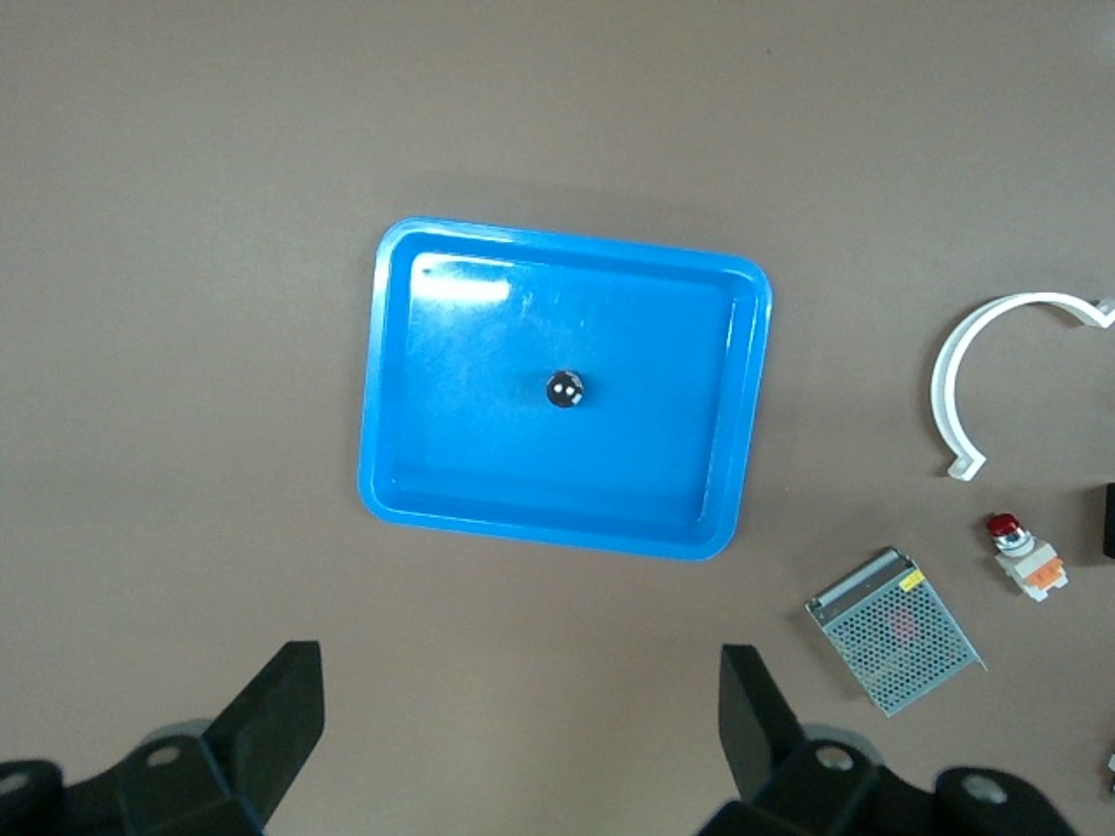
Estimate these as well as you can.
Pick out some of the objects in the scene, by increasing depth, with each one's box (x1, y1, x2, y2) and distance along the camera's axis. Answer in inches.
- black plastic part: [547, 371, 584, 409], 21.7 in
- blue plastic tray: [357, 218, 772, 561], 21.8 in
- white curved plastic part: [930, 293, 1115, 481], 23.1 in

